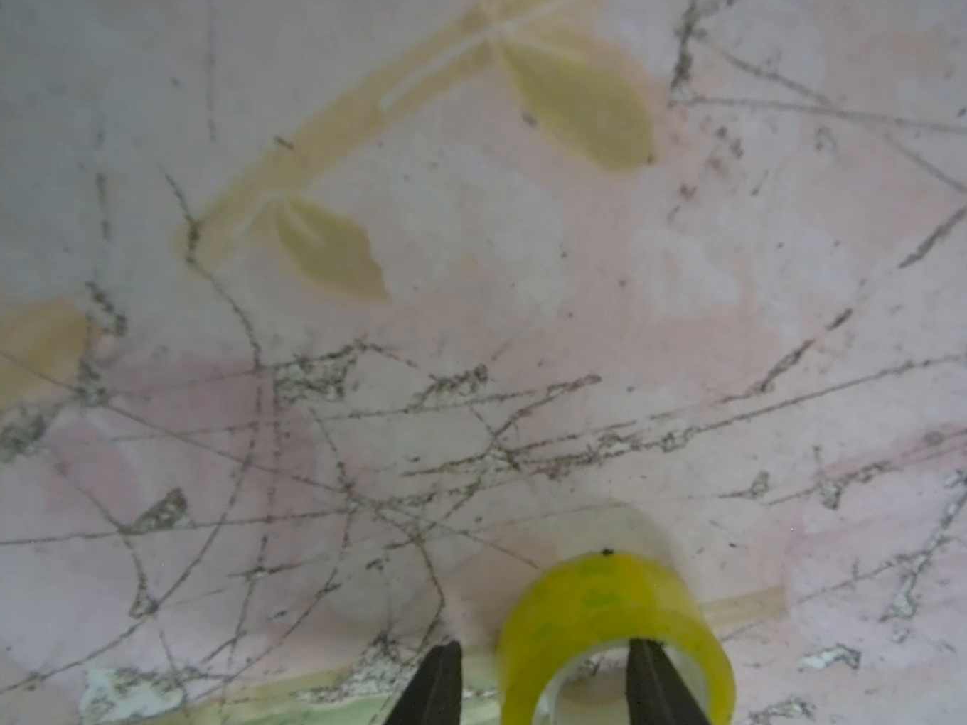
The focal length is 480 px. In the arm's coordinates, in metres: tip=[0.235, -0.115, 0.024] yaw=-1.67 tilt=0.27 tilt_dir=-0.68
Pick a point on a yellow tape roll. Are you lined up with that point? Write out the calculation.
Yellow tape roll: at (606, 597)
Going straight down, the gripper lands at: (544, 672)
Error right in the image ≈ 0.013 m
Error up in the image ≈ 0.014 m
Image right, in the arm's axes = (cos(yaw), sin(yaw)) = (cos(-1.67), sin(-1.67)) = (-0.099, -0.995)
Image up, in the arm's axes = (-sin(yaw), cos(yaw)) = (0.995, -0.099)
Move = error right × image right + error up × image up = 0.013 × (-0.099, -0.995) + 0.014 × (0.995, -0.099) = (0.013, -0.014) m
Goal = tip + move = (0.235, -0.115) + (0.013, -0.014) = (0.248, -0.129) m
Length of the move = √(0.013² + (-0.014)²) = 0.019 m
Lined up (within 0.02 m)? 0.019 < 0.02, so yes
